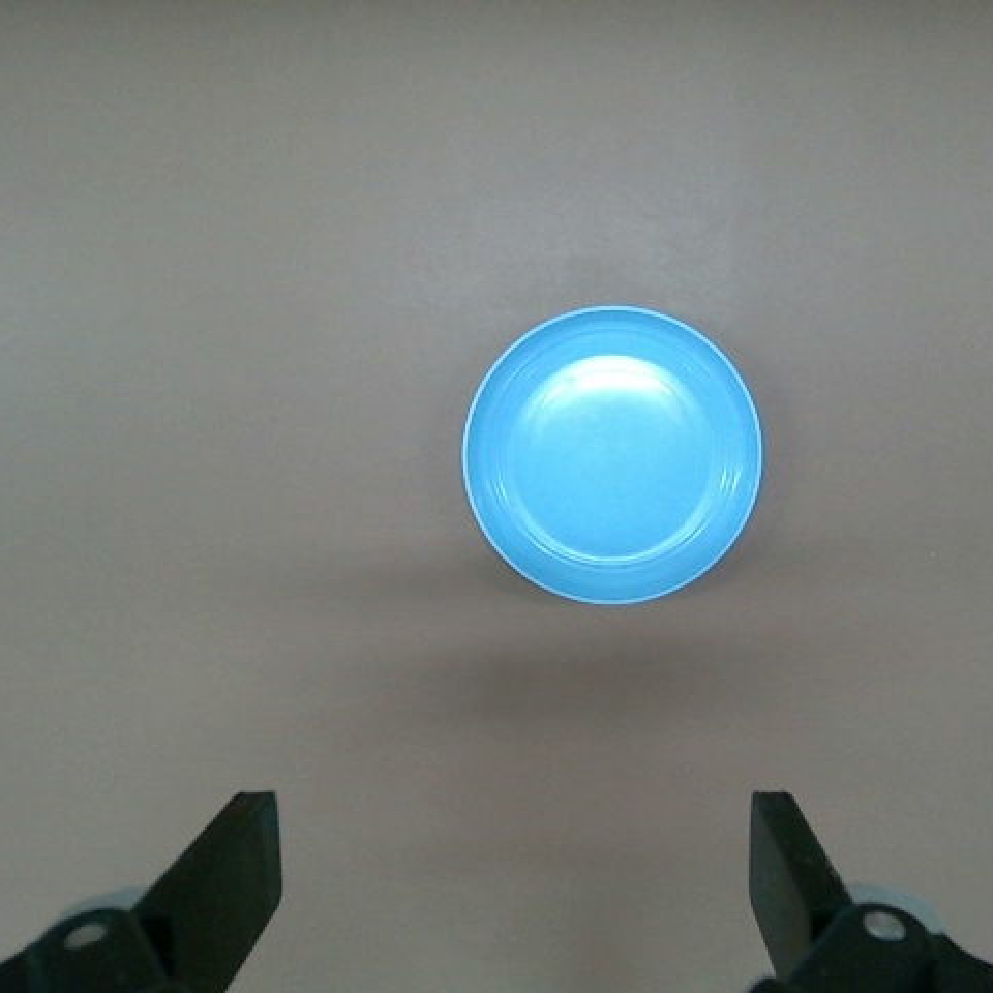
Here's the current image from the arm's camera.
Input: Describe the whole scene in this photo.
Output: A round, glossy blue plate sits on a plain grayish-brown surface, slightly right of center, with light reflecting off it. Two dark gripper fingers reach in from the bottom left and bottom right corners. Nothing is held between them, and the rest of the surface is empty apart from soft shadows.
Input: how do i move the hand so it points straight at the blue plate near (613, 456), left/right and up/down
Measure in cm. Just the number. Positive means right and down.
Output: 4.1, -6.2
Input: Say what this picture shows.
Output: The picture shows a shiny blue round plate on a plain grayish-brown surface, with the two dark fingers of an open gripper at the bottom edge.
